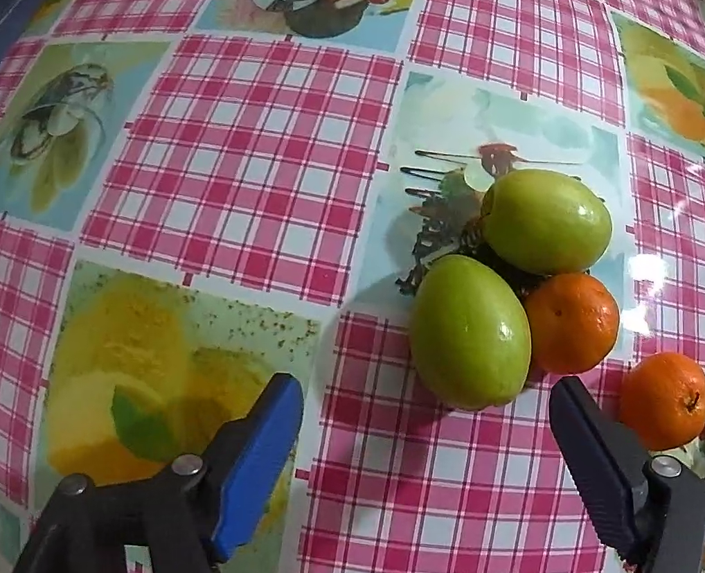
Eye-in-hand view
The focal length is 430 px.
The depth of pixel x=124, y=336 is 15.2 centimeters.
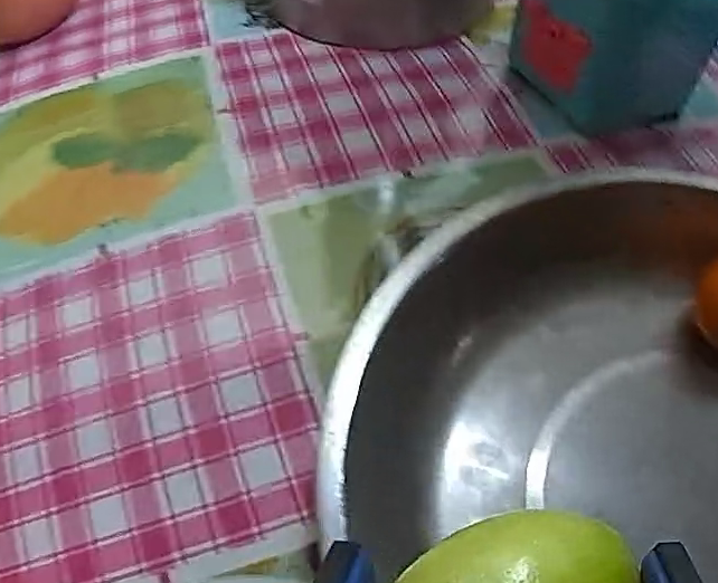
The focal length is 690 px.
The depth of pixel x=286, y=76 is 31.4 centimeters.
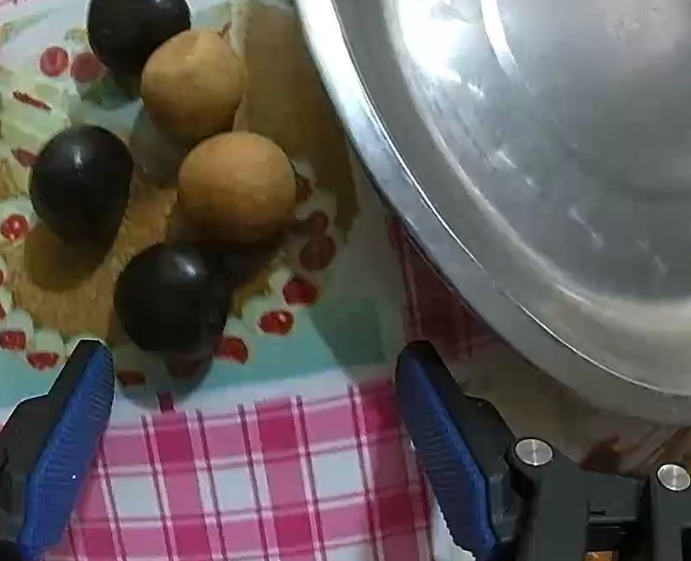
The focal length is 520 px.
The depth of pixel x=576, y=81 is 14.2 centimeters.
